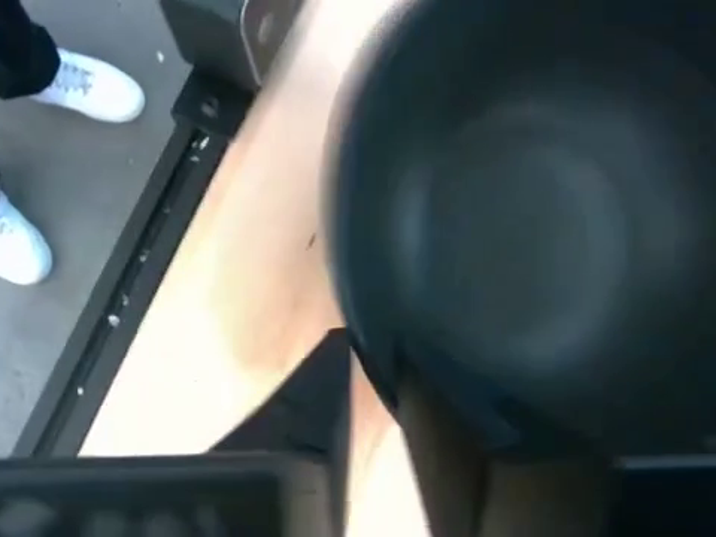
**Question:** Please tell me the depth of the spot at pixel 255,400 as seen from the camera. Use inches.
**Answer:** about 6.7 inches

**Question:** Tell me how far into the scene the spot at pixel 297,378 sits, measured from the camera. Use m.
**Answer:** about 0.079 meters

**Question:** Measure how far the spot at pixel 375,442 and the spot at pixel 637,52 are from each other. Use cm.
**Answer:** about 14.9 centimeters

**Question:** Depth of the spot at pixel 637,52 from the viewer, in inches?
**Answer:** about 5.6 inches

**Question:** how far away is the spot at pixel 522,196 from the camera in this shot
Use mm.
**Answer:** about 159 millimeters

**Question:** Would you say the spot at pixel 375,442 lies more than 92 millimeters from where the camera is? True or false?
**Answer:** true

